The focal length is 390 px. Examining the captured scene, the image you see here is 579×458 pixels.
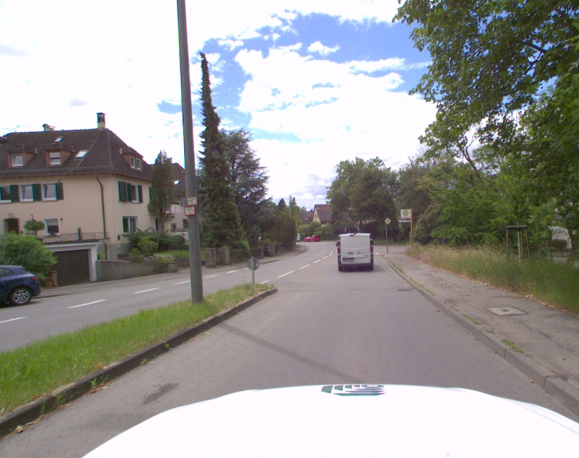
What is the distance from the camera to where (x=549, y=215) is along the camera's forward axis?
13.4m

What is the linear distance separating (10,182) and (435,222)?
33.4 metres

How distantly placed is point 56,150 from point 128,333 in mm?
33645

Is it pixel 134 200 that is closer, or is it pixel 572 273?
pixel 572 273

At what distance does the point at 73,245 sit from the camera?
2575cm

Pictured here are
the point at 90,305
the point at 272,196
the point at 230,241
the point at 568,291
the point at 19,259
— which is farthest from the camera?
the point at 272,196

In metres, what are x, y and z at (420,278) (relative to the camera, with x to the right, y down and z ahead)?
(4.68, 1.74, 12.99)

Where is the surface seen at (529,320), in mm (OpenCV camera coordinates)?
(3855, 1448, 5618)

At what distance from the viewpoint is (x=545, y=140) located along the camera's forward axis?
9790 millimetres

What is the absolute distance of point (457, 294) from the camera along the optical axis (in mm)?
8841

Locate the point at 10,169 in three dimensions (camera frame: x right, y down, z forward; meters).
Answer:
(-21.90, -4.64, 34.94)

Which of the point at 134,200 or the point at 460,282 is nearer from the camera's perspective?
the point at 460,282

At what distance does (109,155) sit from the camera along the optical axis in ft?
114

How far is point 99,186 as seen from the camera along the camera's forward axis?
33225mm

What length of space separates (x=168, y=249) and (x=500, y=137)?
34113 millimetres

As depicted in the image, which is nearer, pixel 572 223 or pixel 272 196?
pixel 572 223

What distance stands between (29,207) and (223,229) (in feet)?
49.5

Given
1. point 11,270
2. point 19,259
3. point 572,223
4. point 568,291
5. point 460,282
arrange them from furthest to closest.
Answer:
point 19,259
point 11,270
point 460,282
point 572,223
point 568,291

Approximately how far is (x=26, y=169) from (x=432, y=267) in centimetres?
3268

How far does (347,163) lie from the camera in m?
68.7

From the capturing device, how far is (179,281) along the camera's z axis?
19.2 m

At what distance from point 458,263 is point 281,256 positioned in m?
26.8

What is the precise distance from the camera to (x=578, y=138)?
18.4ft
